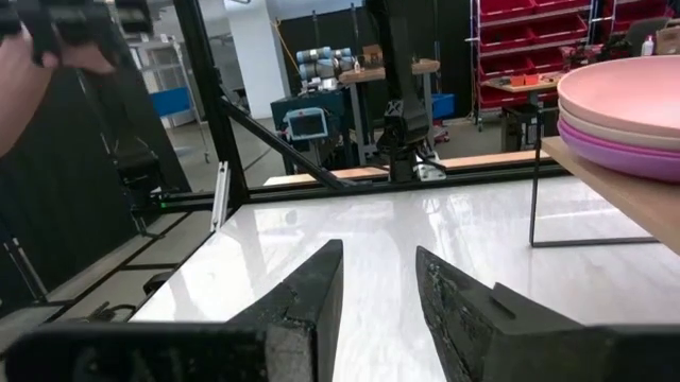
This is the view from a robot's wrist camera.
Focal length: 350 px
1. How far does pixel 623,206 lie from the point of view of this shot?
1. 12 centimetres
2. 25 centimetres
2.
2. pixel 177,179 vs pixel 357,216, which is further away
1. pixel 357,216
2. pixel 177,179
2.
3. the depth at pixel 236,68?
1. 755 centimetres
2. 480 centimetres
2.
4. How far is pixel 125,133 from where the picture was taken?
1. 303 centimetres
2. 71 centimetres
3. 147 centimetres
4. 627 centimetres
2.
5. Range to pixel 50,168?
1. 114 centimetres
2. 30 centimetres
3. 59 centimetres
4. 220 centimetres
4.
